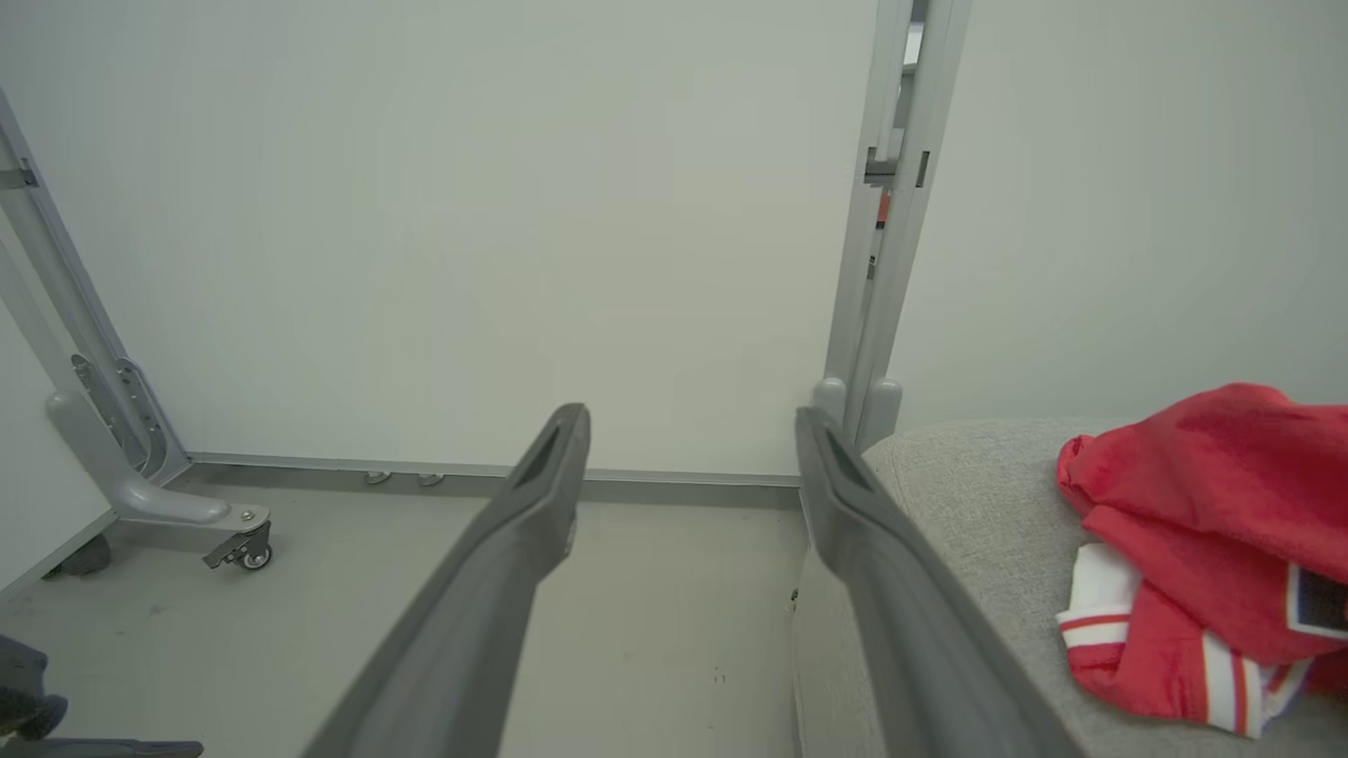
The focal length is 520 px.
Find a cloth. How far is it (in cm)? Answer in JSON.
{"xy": [1205, 487], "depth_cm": 18.2}
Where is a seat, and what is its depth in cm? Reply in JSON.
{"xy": [966, 472], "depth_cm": 30.9}
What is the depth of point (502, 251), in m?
0.570
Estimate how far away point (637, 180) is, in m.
0.529
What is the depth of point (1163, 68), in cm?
44.6
